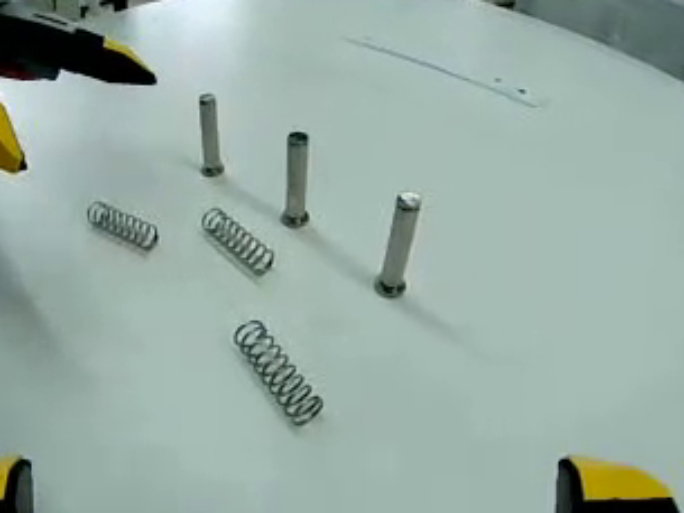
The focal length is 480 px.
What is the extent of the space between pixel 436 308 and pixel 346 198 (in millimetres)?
105

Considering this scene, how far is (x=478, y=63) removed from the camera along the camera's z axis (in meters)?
0.58

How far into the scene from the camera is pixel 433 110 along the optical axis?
44.1 centimetres

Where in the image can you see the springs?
(279, 370)

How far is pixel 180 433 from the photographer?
17.8 cm

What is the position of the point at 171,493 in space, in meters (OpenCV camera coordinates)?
(-0.063, 0.092, 0.157)

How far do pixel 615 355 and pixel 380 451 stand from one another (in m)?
0.15

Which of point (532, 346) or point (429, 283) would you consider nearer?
point (532, 346)

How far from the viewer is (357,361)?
21.6 centimetres

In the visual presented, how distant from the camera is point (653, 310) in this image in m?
0.26

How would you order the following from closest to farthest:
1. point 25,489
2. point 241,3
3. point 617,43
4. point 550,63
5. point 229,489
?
point 25,489 → point 229,489 → point 550,63 → point 241,3 → point 617,43

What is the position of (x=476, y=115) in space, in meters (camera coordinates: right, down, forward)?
(0.136, -0.139, 0.445)

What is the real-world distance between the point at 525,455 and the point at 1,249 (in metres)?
0.32

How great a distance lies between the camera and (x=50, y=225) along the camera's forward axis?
0.27 meters

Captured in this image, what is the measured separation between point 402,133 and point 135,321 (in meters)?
0.27

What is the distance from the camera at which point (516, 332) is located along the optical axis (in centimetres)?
23.7

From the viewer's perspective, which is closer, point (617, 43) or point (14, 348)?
point (14, 348)

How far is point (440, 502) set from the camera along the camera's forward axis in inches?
6.55
